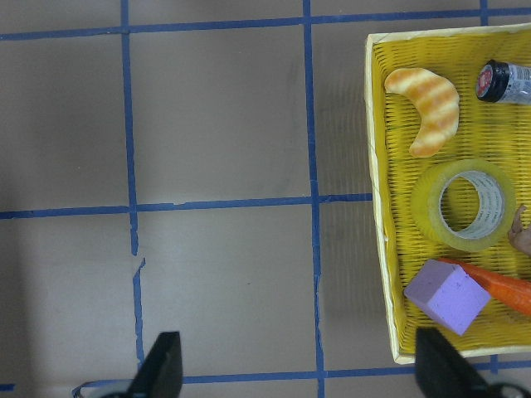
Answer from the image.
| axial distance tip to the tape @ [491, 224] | 31 cm |
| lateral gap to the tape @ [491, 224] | 26 cm right |
